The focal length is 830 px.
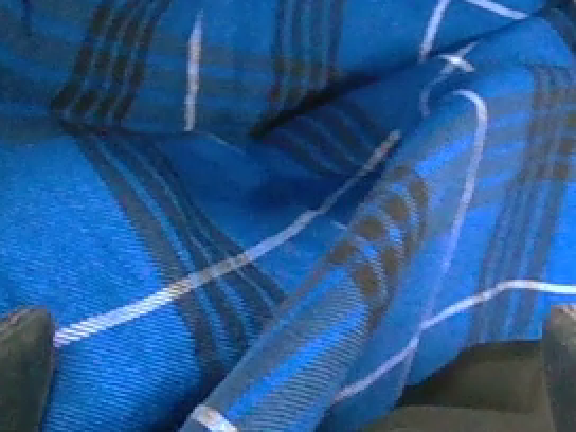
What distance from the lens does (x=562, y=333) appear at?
0.133 metres

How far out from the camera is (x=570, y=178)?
0.969 ft

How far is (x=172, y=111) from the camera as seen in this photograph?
10.34 inches

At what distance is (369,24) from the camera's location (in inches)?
13.09

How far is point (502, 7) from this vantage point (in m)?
0.336
